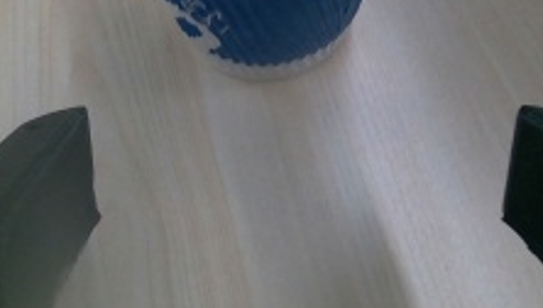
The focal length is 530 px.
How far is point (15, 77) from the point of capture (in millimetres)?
172

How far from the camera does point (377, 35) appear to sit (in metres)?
0.174

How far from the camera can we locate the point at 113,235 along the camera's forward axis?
0.158 metres

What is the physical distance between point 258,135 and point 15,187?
10.1 cm

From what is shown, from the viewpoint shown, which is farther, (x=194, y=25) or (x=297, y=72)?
(x=297, y=72)

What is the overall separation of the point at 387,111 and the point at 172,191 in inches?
2.79

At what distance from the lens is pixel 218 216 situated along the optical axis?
0.160 metres

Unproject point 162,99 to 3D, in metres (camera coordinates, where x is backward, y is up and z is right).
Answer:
(-0.170, 0.018, -0.035)

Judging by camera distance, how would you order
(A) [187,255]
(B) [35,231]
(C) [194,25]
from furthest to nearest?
(A) [187,255] > (C) [194,25] > (B) [35,231]

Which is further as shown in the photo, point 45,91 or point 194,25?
point 45,91

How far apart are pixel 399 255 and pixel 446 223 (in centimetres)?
1.7

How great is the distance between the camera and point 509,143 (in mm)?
163

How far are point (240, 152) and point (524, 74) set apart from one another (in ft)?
0.305

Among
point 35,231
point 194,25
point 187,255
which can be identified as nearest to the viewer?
point 35,231

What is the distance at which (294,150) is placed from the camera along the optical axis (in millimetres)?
164

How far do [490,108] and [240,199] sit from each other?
0.082 metres

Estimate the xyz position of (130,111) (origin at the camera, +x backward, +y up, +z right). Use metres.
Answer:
(-0.169, 0.014, -0.045)

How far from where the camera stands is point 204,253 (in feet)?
0.515

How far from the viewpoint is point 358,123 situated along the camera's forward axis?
6.55 inches

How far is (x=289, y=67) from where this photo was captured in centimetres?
15.8

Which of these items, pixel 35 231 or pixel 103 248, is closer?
pixel 35 231

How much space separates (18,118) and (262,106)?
0.079 metres

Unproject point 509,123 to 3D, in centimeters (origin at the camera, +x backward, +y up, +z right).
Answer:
(-16.5, 1.0, 7.3)
